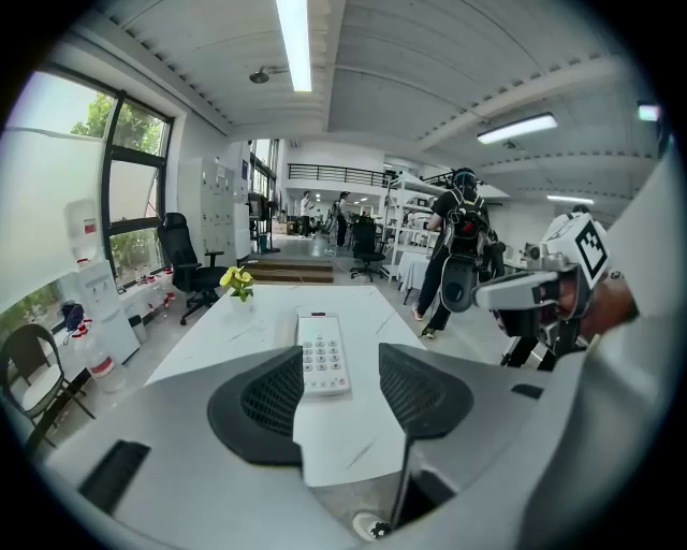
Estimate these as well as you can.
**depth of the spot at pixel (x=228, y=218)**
222 cm

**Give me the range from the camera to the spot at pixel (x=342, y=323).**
51 cm

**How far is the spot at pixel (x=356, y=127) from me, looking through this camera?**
239 cm

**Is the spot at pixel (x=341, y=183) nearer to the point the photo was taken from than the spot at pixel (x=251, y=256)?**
no

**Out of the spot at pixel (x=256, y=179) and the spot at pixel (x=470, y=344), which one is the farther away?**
the spot at pixel (x=256, y=179)

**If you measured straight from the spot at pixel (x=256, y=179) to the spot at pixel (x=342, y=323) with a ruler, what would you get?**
583 cm

